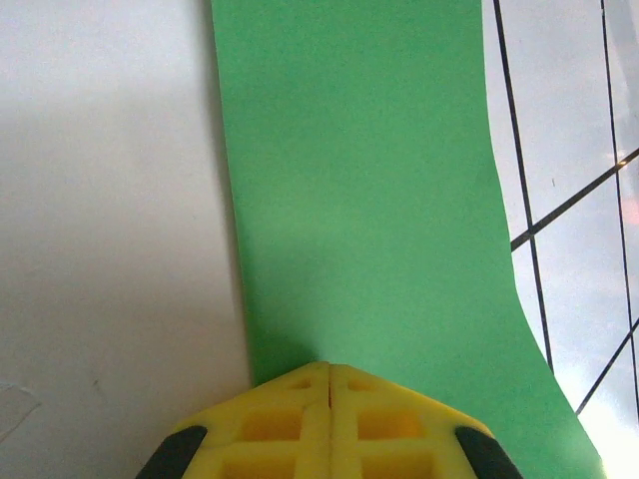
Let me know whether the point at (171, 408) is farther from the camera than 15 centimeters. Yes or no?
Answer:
no
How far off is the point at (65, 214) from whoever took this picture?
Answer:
6.3 centimeters
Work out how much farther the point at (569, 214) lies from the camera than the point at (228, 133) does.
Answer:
9.7 centimeters
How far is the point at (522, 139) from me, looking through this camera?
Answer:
14.9 centimeters
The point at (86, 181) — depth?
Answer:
6.4 centimeters
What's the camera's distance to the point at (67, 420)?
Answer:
6.4 centimeters
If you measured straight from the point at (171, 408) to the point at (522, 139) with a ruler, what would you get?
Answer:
14.7 centimeters
